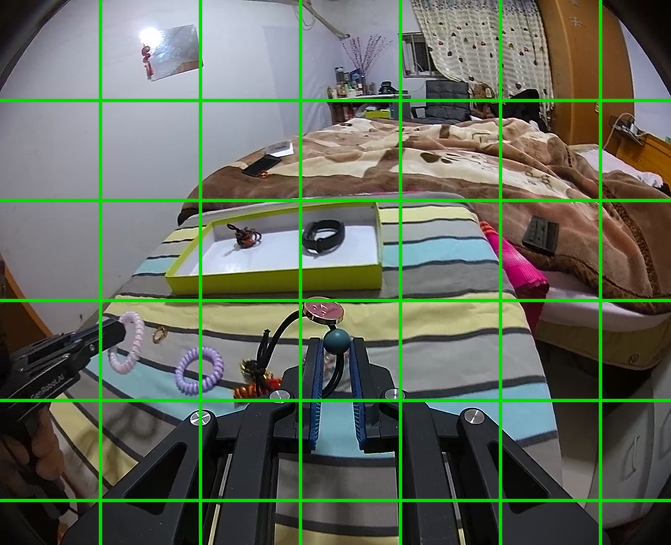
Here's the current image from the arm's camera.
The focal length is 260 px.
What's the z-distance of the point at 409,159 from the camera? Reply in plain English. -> Maybe 30.3 inches.
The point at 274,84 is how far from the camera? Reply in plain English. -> It's roughly 63.7 inches from the lens.
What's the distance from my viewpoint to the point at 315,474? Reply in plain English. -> That's 5.3 inches.
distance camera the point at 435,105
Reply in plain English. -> Looks like 74.1 inches.
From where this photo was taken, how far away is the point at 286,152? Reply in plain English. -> Estimated at 38.1 inches.
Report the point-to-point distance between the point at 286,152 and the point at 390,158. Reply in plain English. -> Around 17.5 inches, point to point.
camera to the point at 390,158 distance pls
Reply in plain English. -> The point at 390,158 sits about 31.6 inches away.
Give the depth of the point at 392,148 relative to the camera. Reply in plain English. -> Maybe 33.9 inches.
